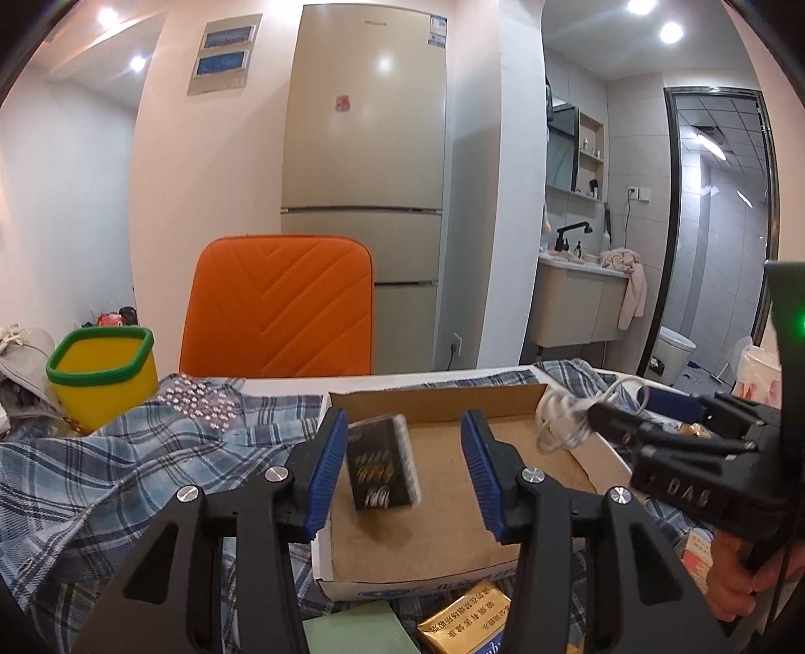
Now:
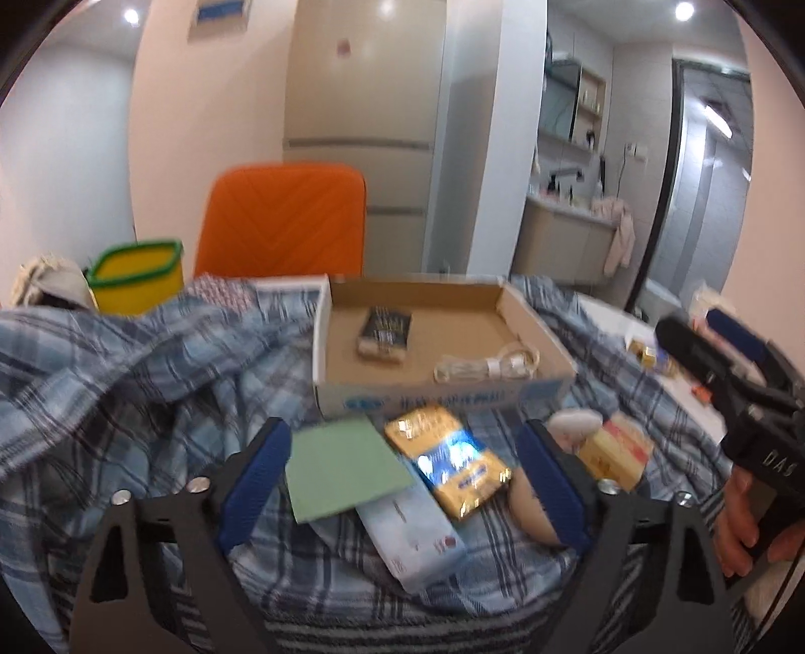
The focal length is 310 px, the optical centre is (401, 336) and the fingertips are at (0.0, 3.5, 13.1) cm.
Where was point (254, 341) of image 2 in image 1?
[235, 473]
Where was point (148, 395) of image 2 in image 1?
[95, 572]
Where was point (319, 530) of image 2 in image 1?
out of view
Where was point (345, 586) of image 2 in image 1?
out of view
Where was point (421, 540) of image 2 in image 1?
out of view
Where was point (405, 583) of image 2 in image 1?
out of view
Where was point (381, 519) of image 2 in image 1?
out of view
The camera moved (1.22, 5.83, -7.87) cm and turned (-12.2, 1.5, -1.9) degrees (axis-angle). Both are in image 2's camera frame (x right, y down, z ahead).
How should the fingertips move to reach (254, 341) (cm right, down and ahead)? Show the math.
Match in image 1: (235, 473)
Lens distortion: too large to triangulate
Depth by eye ~ 29.2 cm
Right of the camera ~ -15.0 cm
Down from the camera ~ 0.5 cm
Offset = (right, down, depth) - fingertips = (-15.0, 0.5, 29.2) - (0.0, 3.5, 13.1) = (-15.0, -3.0, 16.1) cm
Between the fingers? no
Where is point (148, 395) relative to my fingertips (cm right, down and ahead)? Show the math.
Match in image 1: (95, 572)
Lens distortion: too large to triangulate
Depth by eye ~ 15.4 cm
Right of the camera ~ -17.0 cm
Down from the camera ~ 4.0 cm
Offset = (right, down, depth) - fingertips = (-17.0, 4.0, 15.4) - (0.0, 3.5, 13.1) = (-17.0, 0.5, 2.3) cm
Between the fingers? no
